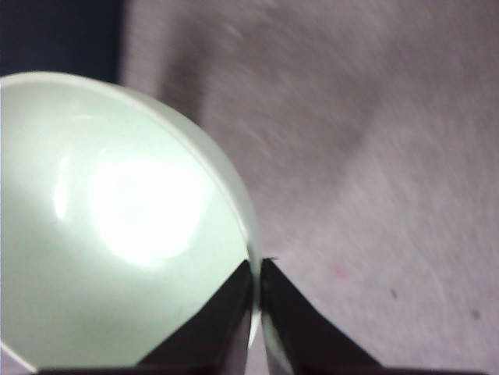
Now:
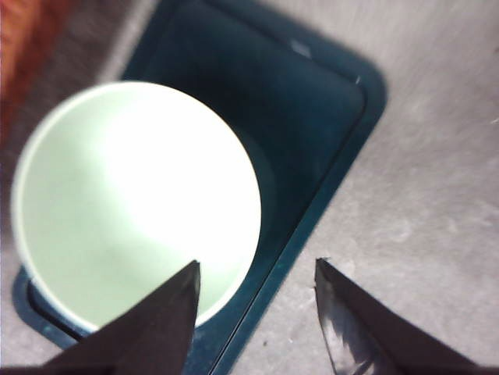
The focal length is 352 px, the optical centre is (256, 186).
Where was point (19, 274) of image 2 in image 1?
out of view
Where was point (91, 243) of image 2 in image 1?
out of view
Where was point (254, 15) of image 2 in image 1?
out of view
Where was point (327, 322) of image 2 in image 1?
on the gripper
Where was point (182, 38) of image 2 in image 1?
out of view
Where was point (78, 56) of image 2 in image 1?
out of view
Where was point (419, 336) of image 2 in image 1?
on the gripper
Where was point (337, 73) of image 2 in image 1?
out of view
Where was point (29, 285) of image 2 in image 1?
out of view
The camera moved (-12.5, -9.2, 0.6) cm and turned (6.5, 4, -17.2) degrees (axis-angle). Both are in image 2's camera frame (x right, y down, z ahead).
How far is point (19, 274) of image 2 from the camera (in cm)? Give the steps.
Same point in image 1: out of view, so can't triangulate
Estimated depth ≈ 25.2 cm
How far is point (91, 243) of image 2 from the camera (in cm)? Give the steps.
Same point in image 1: out of view, so can't triangulate
Estimated depth ≈ 22.3 cm
